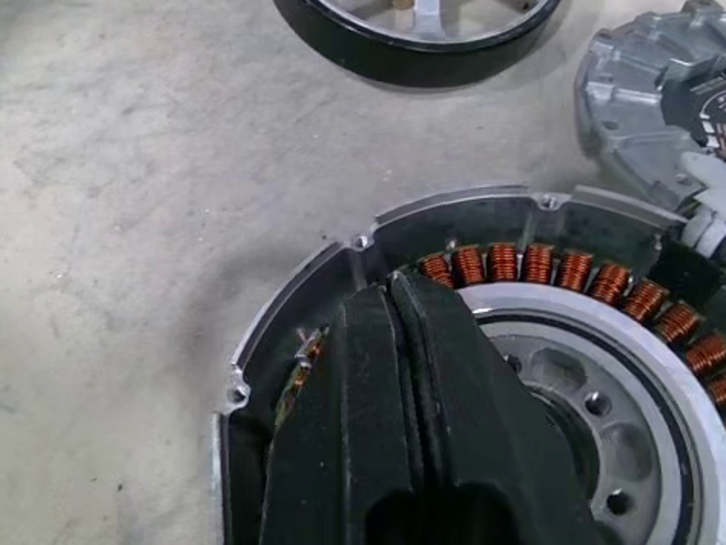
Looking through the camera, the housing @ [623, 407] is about 10.7 centimeters away.
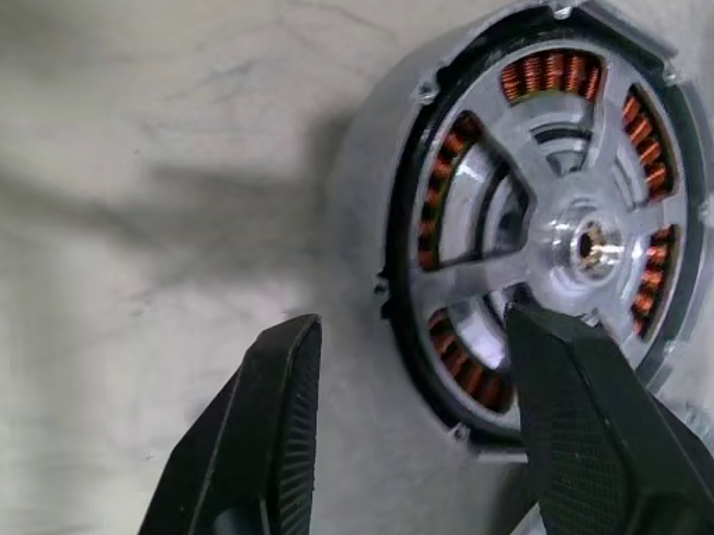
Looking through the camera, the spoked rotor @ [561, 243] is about 11.7 centimeters away.
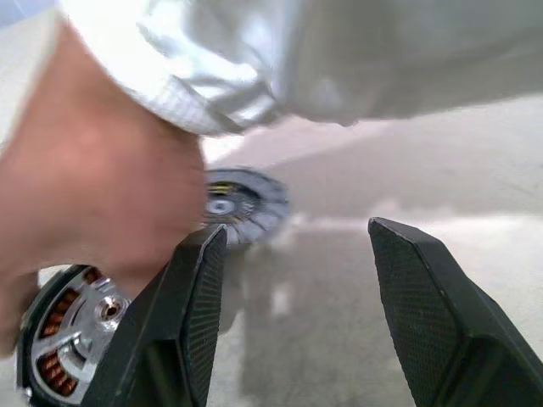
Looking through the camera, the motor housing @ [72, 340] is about 14.2 centimeters away.
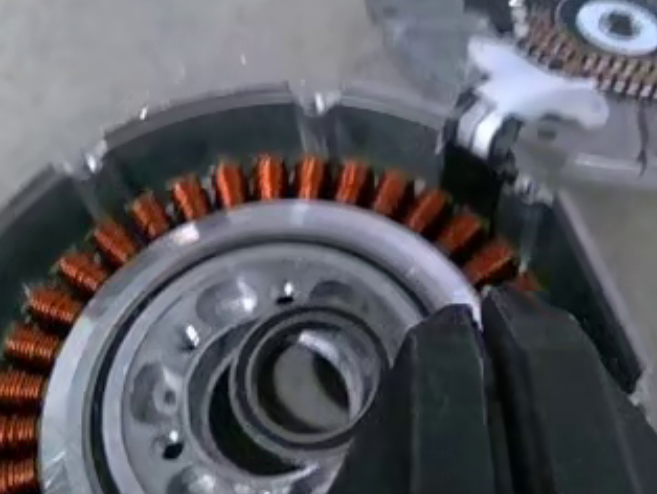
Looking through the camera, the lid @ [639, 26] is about 15.0 centimeters away.
